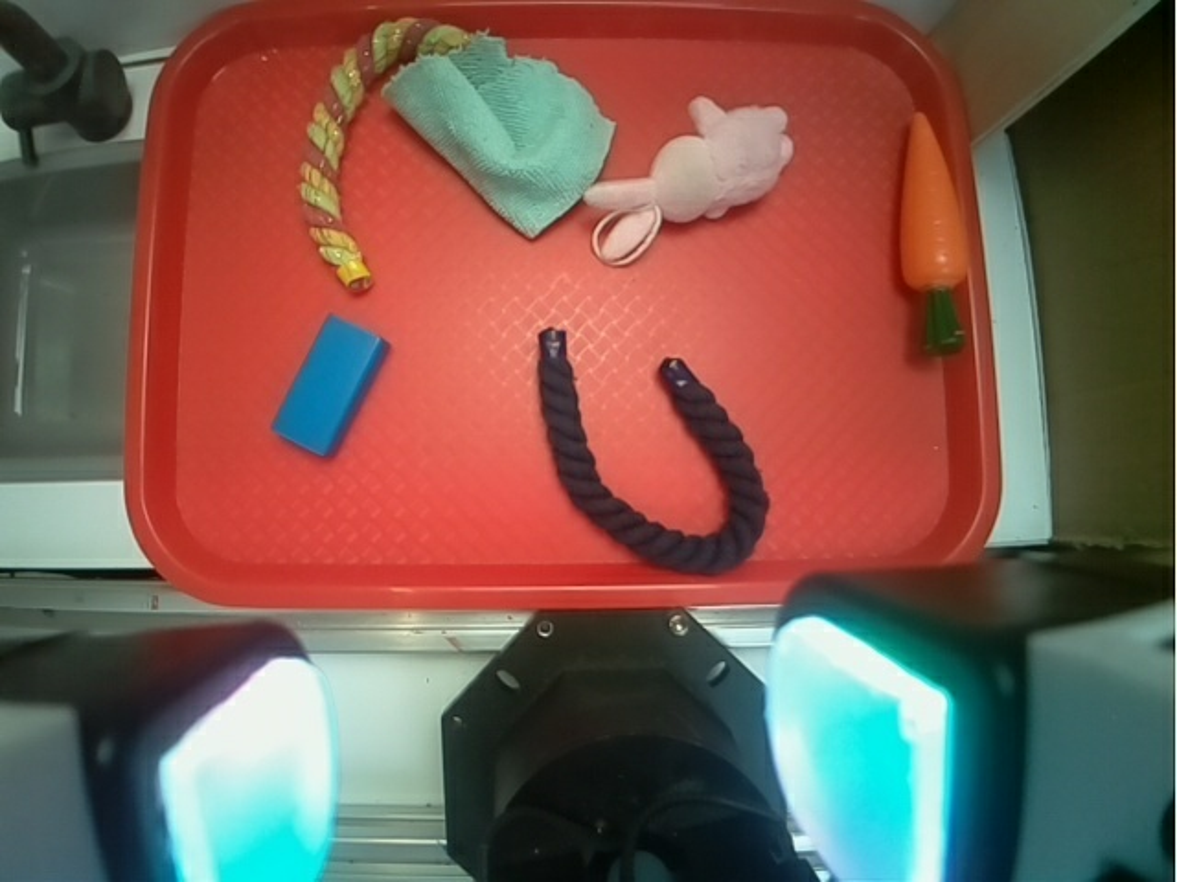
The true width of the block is 1.2 in.
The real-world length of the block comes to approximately 2.4 in.
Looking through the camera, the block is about 10.7 in away.
